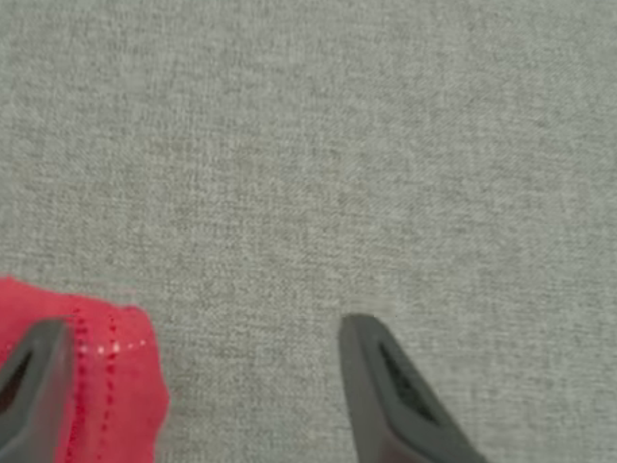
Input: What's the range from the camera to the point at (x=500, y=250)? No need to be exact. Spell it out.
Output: One hundred seventy-two millimetres.
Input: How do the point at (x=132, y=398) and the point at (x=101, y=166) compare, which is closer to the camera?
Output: The point at (x=132, y=398).
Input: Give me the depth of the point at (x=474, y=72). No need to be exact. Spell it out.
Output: One hundred ninety-nine millimetres.
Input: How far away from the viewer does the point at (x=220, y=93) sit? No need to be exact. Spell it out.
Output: One hundred sixty-six millimetres.
